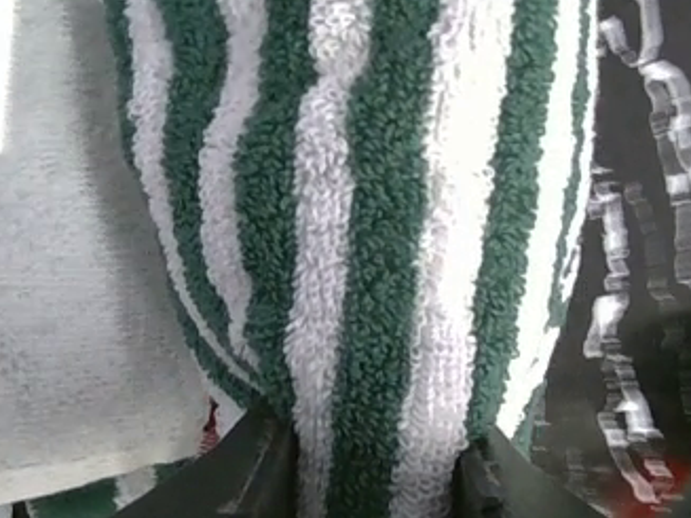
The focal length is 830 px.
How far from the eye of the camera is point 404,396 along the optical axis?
10.8 centimetres

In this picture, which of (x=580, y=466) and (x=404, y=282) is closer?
(x=404, y=282)

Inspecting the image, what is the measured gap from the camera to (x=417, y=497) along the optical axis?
0.360 ft

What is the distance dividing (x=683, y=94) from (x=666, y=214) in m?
0.042

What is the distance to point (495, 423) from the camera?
0.373 ft

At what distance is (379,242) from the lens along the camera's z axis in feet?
0.346

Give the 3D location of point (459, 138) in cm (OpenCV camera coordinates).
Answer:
(1.5, -1.5, 10.5)

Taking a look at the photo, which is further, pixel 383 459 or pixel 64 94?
pixel 64 94

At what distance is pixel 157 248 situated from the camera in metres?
0.166

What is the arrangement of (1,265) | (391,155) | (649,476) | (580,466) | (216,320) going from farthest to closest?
(649,476)
(580,466)
(1,265)
(216,320)
(391,155)

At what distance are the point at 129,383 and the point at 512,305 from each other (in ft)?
0.276

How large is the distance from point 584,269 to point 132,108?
15.8 cm

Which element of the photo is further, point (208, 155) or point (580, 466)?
point (580, 466)

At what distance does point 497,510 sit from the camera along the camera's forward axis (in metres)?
0.088

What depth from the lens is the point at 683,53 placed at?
278 millimetres

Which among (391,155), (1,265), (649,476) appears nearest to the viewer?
(391,155)

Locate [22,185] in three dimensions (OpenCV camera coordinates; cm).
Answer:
(-5.8, -1.3, 15.1)

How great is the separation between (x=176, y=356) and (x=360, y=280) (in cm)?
7.3

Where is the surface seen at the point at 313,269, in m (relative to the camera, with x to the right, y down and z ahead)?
(-0.004, 0.001, 0.108)

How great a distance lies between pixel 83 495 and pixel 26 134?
69 mm

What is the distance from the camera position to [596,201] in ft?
0.823

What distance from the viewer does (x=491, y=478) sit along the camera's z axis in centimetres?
9.8
